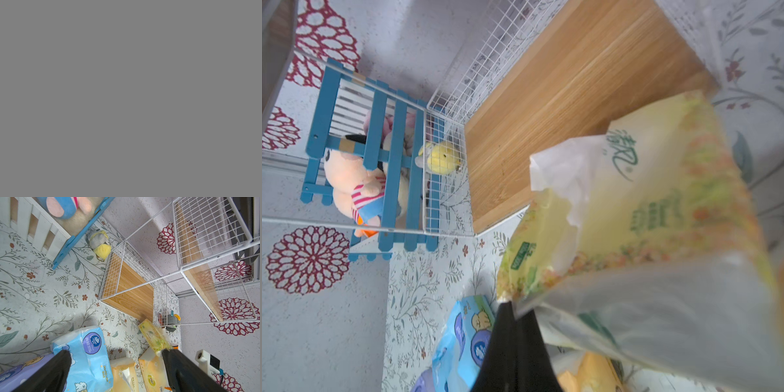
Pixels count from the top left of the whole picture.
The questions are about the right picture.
1. Pick the farther one: pixel 608,373 or pixel 375,337.
Options: pixel 608,373 | pixel 375,337
pixel 375,337
2. Tell me how far into the scene pixel 319,47 sits, measured from the camera.
Options: 39.3 cm | 26.4 cm
39.3 cm
3. What is the depth value of pixel 270,88?
Options: 32.3 cm | 19.7 cm
19.7 cm
4. how far apart pixel 375,337 and pixel 319,47
Options: 105.6 cm | 166.0 cm | 261.0 cm | 67.1 cm
67.1 cm
